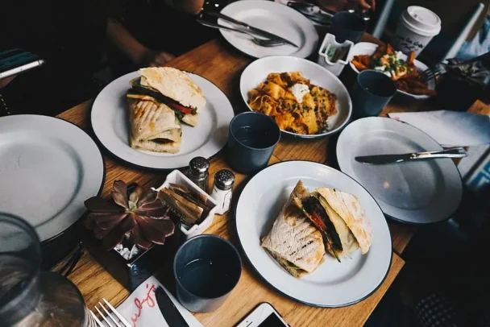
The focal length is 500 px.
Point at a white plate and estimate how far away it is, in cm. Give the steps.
Location: (331, 271)
Edges: (251, 180), (371, 291)
Size in pixels = sqrt((371 - 251)^2 + (291 - 180)^2) = 163 px
Real size ≈ 24.8 cm
Depth = focal length * real size / size in pixels = 500 * 24.8 / 163 = 76.1 cm
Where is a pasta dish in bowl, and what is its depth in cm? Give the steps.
Location: (296, 96)
Edges: (242, 73), (348, 117)
Size in pixels = sqrt((348 - 242)^2 + (117 - 73)^2) = 115 px
Real size ≈ 22.0 cm
Depth = focal length * real size / size in pixels = 500 * 22.0 / 115 = 95.7 cm
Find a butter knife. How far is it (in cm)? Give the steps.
Location: (412, 156)
Edges: (355, 160), (467, 152)
Size in pixels = sqrt((467 - 355)^2 + (160 - 152)^2) = 112 px
Real size ≈ 20.3 cm
Depth = focal length * real size / size in pixels = 500 * 20.3 / 112 = 90.6 cm
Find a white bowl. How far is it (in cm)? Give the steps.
Location: (309, 73)
Edges: (250, 64), (351, 109)
Size in pixels = sqrt((351 - 250)^2 + (109 - 64)^2) = 111 px
Real size ≈ 22.2 cm
Depth = focal length * real size / size in pixels = 500 * 22.2 / 111 = 100.0 cm
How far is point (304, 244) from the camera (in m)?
0.723
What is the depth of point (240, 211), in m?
0.760
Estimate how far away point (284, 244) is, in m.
0.723
